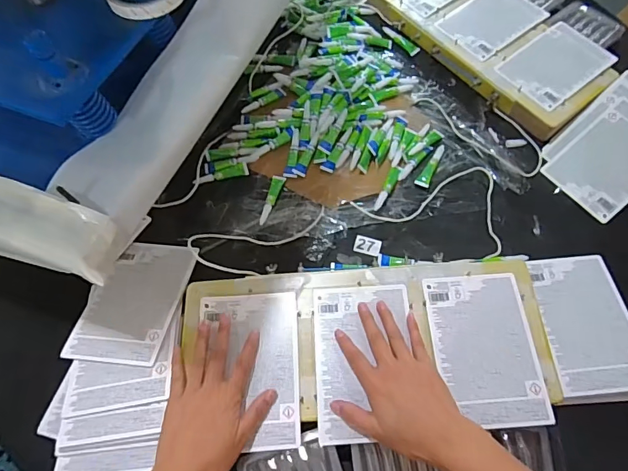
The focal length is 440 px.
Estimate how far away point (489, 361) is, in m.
0.501
